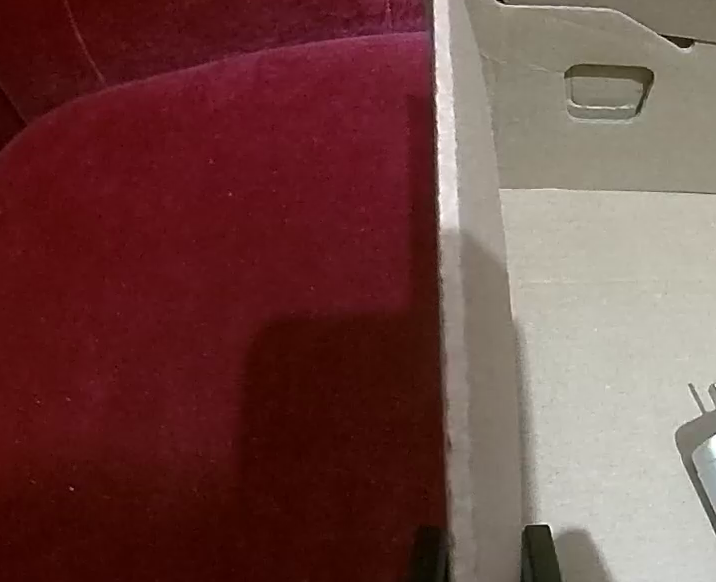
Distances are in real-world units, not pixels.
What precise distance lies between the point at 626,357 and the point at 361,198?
0.125m

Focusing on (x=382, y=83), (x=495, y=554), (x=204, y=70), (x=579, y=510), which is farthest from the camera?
(x=204, y=70)

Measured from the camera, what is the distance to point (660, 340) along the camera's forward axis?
0.637ft

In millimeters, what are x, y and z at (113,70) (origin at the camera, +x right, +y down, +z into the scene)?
(-161, -145, 360)

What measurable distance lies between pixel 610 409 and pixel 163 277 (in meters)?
0.184

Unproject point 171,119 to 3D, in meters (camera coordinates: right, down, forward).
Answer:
(-0.104, -0.095, 0.320)

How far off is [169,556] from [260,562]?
0.033 m

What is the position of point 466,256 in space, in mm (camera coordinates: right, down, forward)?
(17, -6, 97)

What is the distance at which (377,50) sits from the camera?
1.054 ft

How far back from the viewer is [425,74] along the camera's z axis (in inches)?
11.87

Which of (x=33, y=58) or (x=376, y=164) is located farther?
(x=33, y=58)

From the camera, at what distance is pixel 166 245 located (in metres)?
0.264

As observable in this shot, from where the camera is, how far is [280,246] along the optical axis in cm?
25.0

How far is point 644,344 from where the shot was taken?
0.638 feet

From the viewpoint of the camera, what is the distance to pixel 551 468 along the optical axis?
17.9cm

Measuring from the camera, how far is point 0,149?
367 mm

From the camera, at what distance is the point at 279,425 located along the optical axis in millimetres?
205

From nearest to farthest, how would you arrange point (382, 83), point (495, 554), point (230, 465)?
point (495, 554) < point (230, 465) < point (382, 83)

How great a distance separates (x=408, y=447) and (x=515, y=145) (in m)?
0.114

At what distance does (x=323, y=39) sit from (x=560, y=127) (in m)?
0.188

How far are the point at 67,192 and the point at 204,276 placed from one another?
120 millimetres

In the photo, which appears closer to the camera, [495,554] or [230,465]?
[495,554]

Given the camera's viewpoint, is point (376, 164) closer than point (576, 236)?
No
